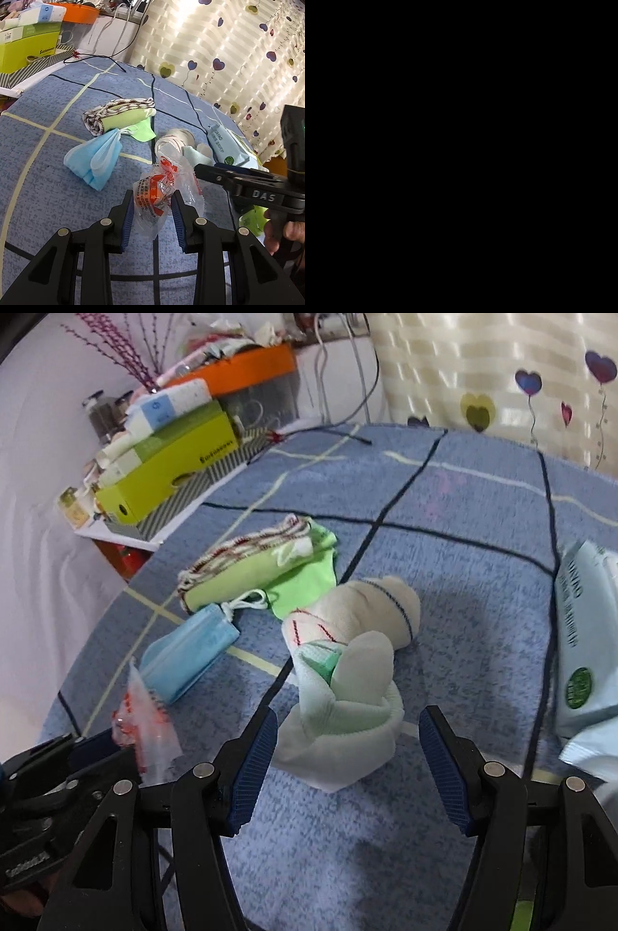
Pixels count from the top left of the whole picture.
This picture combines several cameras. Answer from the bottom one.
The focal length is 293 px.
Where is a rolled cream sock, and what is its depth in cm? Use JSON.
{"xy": [376, 608], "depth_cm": 15.4}
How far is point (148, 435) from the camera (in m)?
0.304
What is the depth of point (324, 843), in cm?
12.8
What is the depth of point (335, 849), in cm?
12.5
